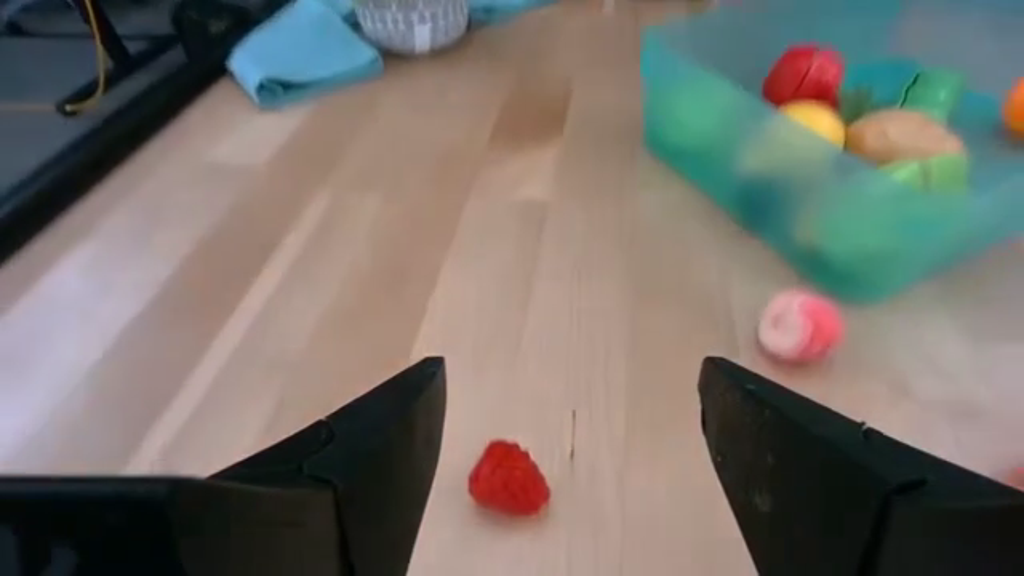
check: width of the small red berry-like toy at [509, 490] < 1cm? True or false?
False
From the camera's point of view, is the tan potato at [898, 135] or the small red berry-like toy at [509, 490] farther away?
The tan potato is further.
